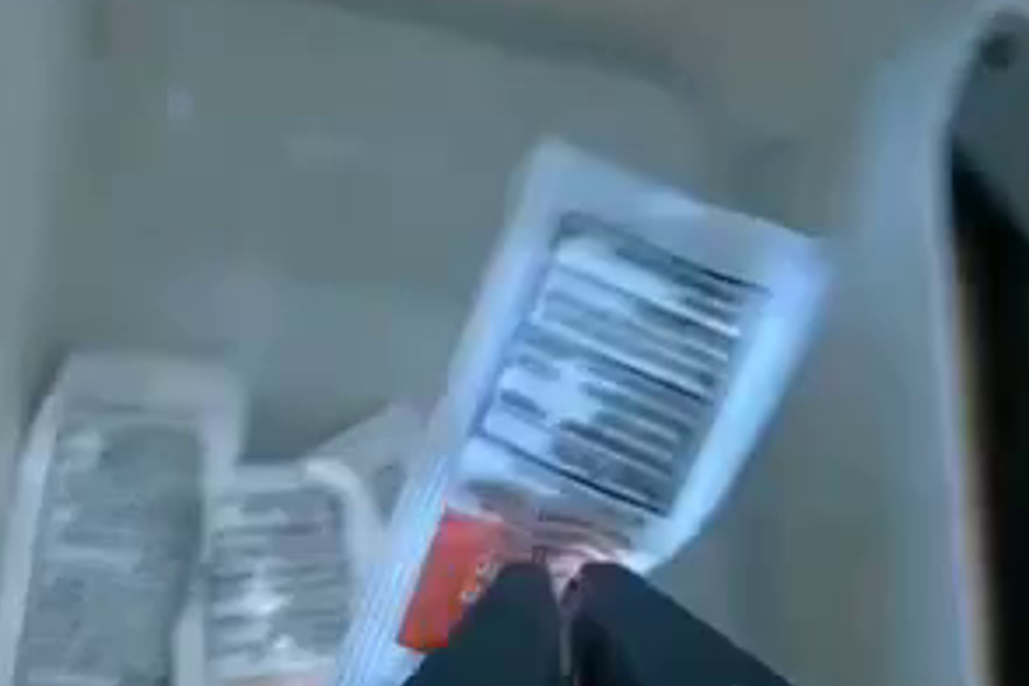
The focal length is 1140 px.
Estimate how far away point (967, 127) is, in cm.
22.8
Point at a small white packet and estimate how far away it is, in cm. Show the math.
Position in the image: (295, 516)
Endpoints: (176, 642), (332, 665)
Size in the image = sqrt((332 - 176)^2 + (665 - 642)^2) = 158 px
True size ≈ 2.4 cm
Depth = focal length * true size / size in the image = 1140 * 2.4 / 158 = 17.3 cm
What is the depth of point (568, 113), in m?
0.229
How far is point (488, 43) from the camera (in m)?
0.226
